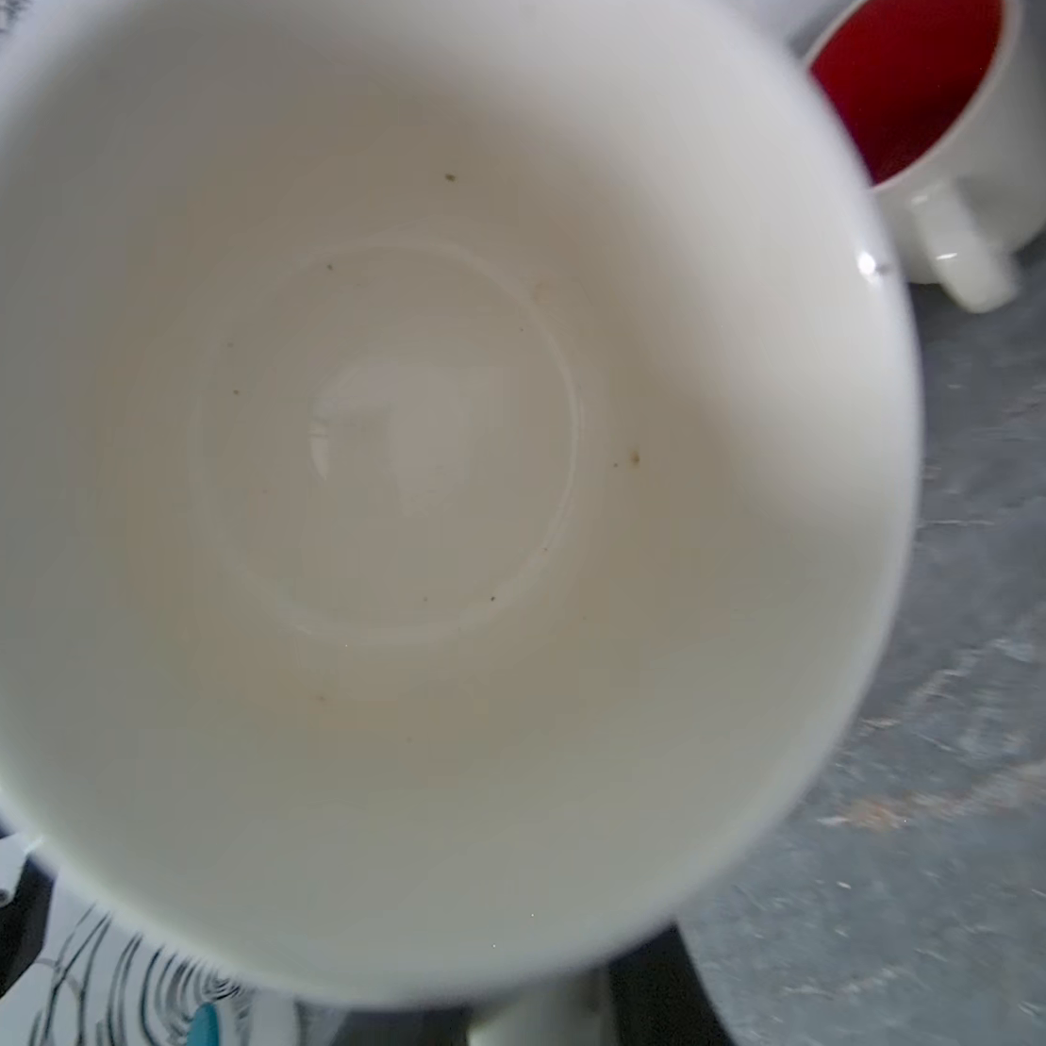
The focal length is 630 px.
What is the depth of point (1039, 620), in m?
0.225
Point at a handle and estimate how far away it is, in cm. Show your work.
Location: (979, 273)
Edge pixels: (917, 192), (1003, 304)
Size in pixels = sqrt((1003 - 917)**2 + (304 - 192)**2) = 141 px
True size ~ 4.7 cm
Distance from the camera = focal length * true size / size in pixels = 630 * 4.7 / 141 = 21.0 cm
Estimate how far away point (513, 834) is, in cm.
8.0
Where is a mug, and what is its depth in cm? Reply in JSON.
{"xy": [929, 69], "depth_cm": 26.2}
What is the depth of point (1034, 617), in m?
0.227
